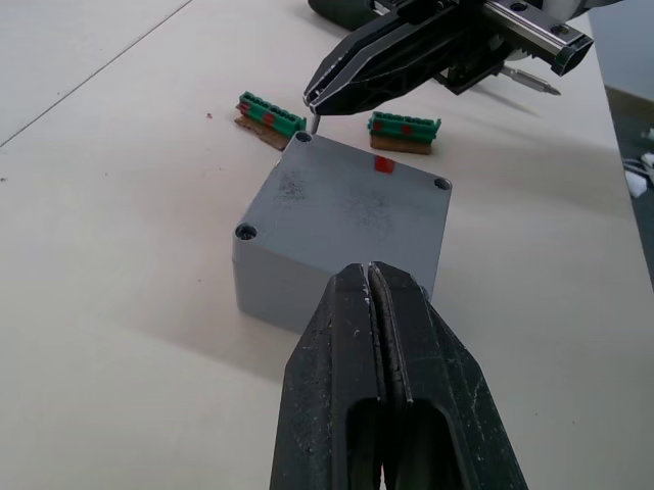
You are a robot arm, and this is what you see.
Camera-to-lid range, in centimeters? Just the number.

15.3

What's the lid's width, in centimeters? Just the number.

6.7

